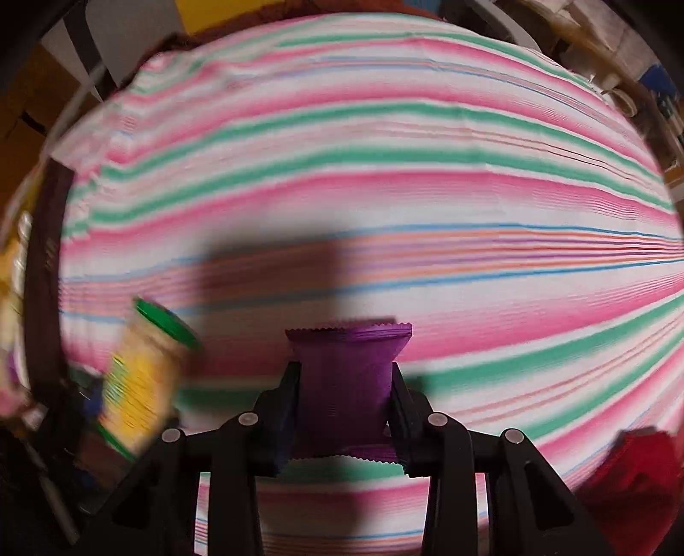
Using depth, how far is the small purple packet at x=346, y=385 from pixel x=337, y=290 in centimeters? Leave out the unit.
5.2
Using depth, how far is pixel x=289, y=189 from the striped cloth at x=384, y=192 in centimeters? Leave out the unit.
5.4
Using depth, how far is pixel x=335, y=75 from pixel x=257, y=282 in centimeters? Leave out the unit.
16.9
Using depth, how far is pixel x=270, y=273 from pixel x=514, y=396 in centimeters? Leave out the unit.
14.9
Give me the depth of the small purple packet at x=346, y=385. Report lengths in centimeters. Leave out the unit.
9.2
Can you tell how far pixel x=270, y=273 is from the camera in centimeters? Leave out the unit.
13.3
Please report the distance between the lens and the striped cloth at x=384, y=192. Report lengths in centimeters. Leave out the unit.
13.5
Camera-to-pixel x=257, y=282 range in centimeters? Leave out the unit.
13.3
